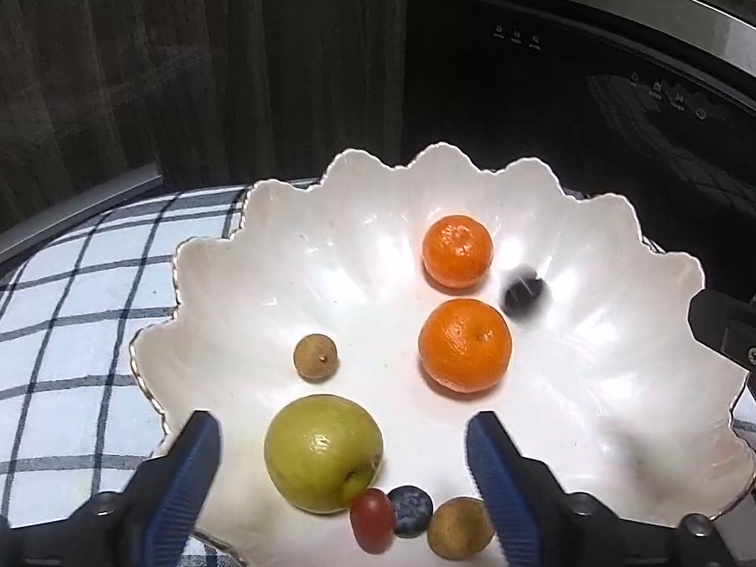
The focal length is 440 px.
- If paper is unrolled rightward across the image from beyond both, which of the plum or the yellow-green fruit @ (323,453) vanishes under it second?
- the plum
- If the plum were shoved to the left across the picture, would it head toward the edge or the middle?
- the middle
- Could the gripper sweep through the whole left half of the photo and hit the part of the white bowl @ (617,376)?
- no
